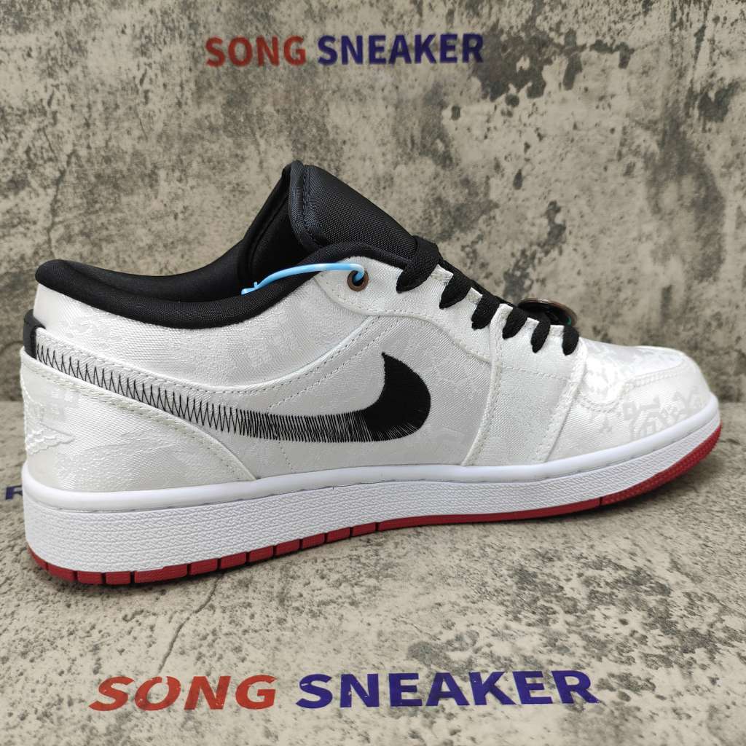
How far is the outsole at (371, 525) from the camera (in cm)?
29.6
